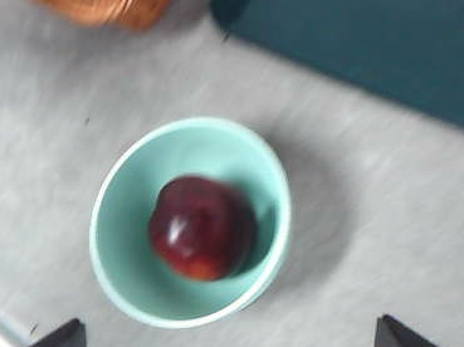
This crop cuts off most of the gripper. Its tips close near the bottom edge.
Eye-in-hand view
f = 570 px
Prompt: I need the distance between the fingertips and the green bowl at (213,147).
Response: 24.0 cm

